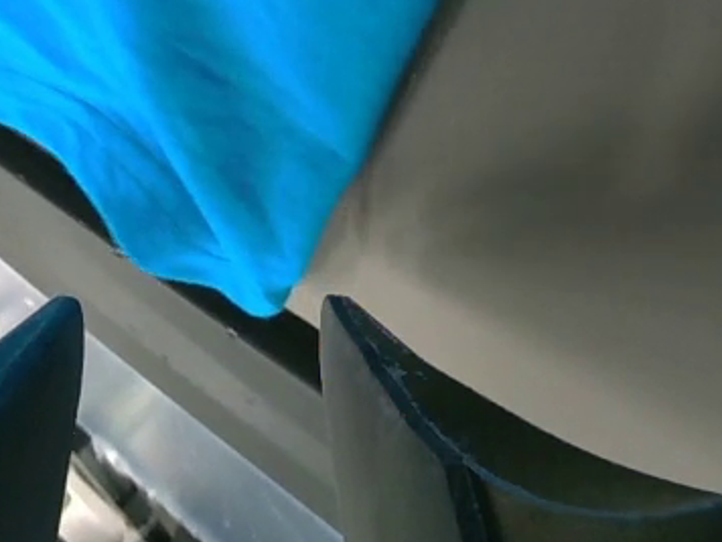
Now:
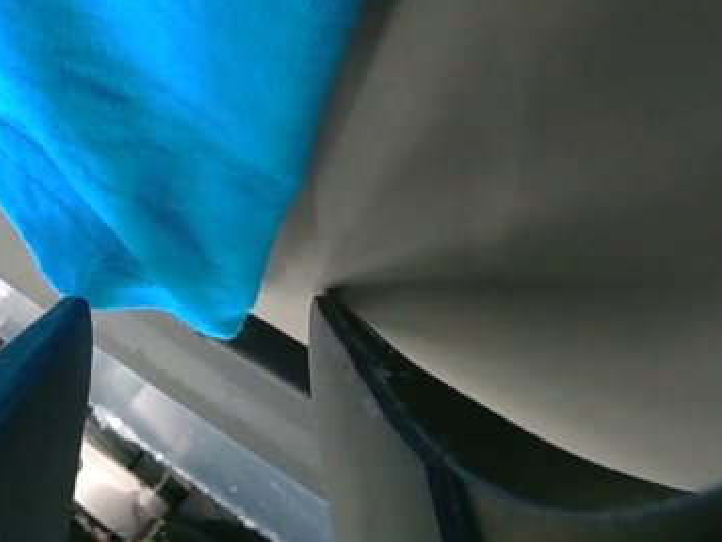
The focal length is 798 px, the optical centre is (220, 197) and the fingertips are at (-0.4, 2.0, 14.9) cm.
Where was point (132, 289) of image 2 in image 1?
[196, 259]
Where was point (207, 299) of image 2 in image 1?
[265, 268]
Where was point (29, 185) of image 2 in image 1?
[111, 167]
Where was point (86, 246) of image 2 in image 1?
[159, 219]
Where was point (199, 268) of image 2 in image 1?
[263, 238]
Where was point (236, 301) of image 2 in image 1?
[288, 272]
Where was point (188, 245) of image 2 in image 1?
[256, 215]
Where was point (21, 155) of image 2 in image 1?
[108, 140]
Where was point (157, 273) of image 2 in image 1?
[225, 239]
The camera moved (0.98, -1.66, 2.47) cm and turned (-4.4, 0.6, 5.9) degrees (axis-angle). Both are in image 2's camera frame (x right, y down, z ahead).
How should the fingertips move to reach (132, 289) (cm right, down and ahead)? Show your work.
Match in image 1: (196, 259)
Lens distortion: small
Corrected for the turn = (196, 259) rotated by (4.4, -0.6, -5.9) degrees = (191, 200)
Shift in y = 200 - 289 = -89 px
Pixels from centre = 200 - 197 = 3 px
Depth = (focal length * move down - pixels from centre * move ahead) / shift = (798 * (-1.66) - 3 * 2.47) / (-89) = (-1324.68 - 7.41) / (-89) = -1332.09 / (-89) = 15.0 cm
Right of the camera = (x - centre x) * depth / focal length = (132 - 220) * 15.0 / 798 = -1.7 cm
Down from the camera = (y - centre y) * depth / focal length = (289 - 197) * 15.0 / 798 = 1.7 cm
Offset = (right, down, depth) - fingertips = (-1.7, 1.7, 15.0) - (-0.4, 2.0, 14.9) = (-1.3, -0.3, 0.1) cm
If I closed now, would that point be between the fingertips? yes
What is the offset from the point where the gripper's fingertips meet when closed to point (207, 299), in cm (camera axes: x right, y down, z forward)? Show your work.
Match in image 1: (265, 268)
Lens distortion: small
Corrected for the turn = (265, 268) rotated by (4.4, -0.6, -5.9) degrees = (260, 202)
Shift in y = 202 - 299 = -97 px
Pixels from centre = 202 - 197 = 5 px
Depth = (focal length * move down - pixels from centre * move ahead) / shift = (798 * (-1.66) - 5 * 2.47) / (-97) = (-1324.68 - 12.35) / (-97) = -1337.03 / (-97) = 13.8 cm
Right of the camera = (x - centre x) * depth / focal length = (207 - 220) * 13.8 / 798 = -0.2 cm
Down from the camera = (y - centre y) * depth / focal length = (299 - 197) * 13.8 / 798 = 1.8 cm
Offset = (right, down, depth) - fingertips = (-0.2, 1.8, 13.8) - (-0.4, 2.0, 14.9) = (0.2, -0.2, -1.1) cm
If I closed now, would that point be between the fingertips? maybe
